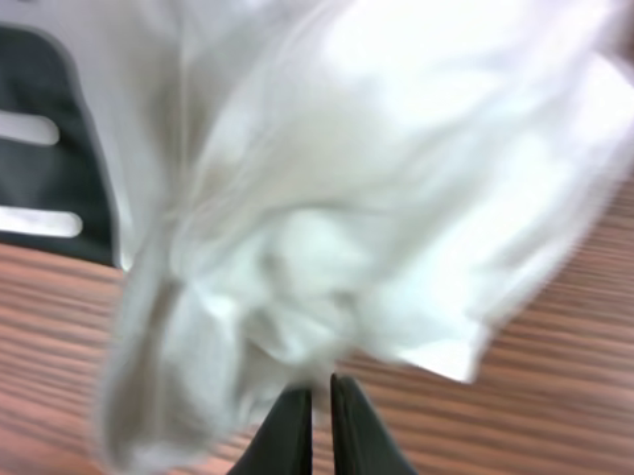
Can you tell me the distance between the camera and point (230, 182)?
0.151 m

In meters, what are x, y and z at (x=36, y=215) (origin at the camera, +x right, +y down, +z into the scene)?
(-0.113, -0.009, 0.175)

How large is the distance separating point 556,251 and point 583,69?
5.5cm

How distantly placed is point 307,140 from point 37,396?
177 mm

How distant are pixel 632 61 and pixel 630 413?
0.115 m

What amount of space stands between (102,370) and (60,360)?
2.2 centimetres

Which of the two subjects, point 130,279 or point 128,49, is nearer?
point 128,49

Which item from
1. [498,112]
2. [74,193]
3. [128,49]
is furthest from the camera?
[74,193]

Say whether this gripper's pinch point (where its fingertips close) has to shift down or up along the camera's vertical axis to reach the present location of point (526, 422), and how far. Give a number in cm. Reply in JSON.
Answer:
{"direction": "down", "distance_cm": 3.3}

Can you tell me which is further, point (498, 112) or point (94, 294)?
point (94, 294)

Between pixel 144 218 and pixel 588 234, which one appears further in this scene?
pixel 144 218

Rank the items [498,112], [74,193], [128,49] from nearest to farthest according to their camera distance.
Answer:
[498,112], [128,49], [74,193]

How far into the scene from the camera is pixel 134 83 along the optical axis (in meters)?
0.149

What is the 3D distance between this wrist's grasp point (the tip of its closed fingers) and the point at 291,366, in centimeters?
7.1

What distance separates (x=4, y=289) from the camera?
19.1 centimetres

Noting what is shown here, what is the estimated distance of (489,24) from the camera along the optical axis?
11.8 centimetres

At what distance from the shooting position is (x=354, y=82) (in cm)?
13.2

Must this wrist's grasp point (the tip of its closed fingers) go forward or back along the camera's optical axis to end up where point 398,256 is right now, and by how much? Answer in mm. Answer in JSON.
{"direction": "forward", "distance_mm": 49}

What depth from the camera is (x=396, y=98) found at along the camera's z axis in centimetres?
13.1

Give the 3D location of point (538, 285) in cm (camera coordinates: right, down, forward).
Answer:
(7.3, 1.6, 13.9)

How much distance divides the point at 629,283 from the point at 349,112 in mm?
104

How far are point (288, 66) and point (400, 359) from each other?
107 mm

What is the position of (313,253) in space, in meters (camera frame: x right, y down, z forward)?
(-0.001, 0.006, 0.150)

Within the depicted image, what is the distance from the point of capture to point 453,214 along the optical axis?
0.136 metres

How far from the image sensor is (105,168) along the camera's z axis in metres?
0.161

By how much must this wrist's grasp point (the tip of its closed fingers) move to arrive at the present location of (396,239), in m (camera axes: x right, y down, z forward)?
(0.024, -0.034, 0.048)

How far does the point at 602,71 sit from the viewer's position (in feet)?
0.381
